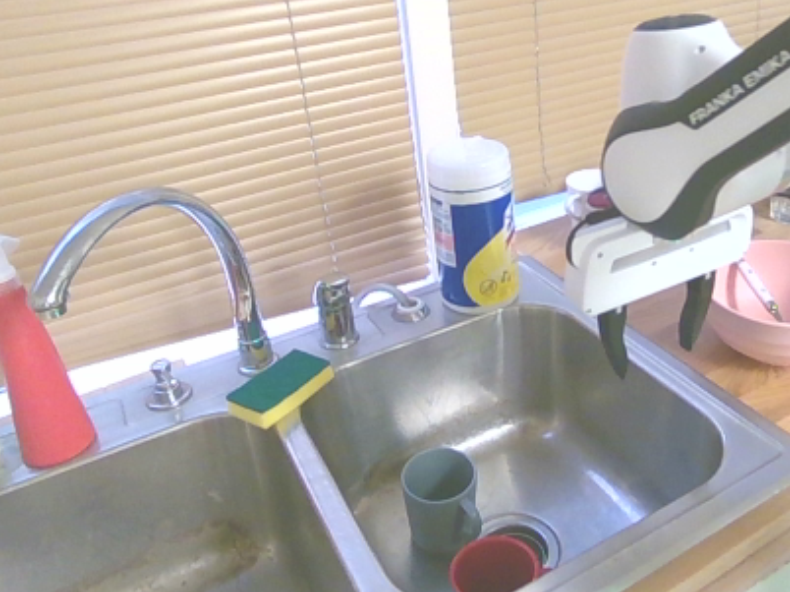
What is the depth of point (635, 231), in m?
0.697
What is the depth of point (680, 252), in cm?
73.4
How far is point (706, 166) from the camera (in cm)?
50.7
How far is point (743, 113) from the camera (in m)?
0.479
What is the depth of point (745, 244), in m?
0.772
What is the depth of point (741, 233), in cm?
76.3
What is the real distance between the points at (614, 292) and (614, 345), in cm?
7.6
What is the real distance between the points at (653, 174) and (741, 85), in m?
0.090
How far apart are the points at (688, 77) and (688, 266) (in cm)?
20.5
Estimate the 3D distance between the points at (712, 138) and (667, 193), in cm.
5.3
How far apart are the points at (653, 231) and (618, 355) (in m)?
0.235
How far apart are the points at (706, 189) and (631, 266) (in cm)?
20.5
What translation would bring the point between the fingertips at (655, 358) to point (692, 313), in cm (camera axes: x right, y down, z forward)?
3.6, -4.8, -0.9
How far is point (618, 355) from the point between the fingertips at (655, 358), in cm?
6.2
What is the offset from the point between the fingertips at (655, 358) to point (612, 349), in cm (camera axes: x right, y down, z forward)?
-4.9, -1.7, -3.4
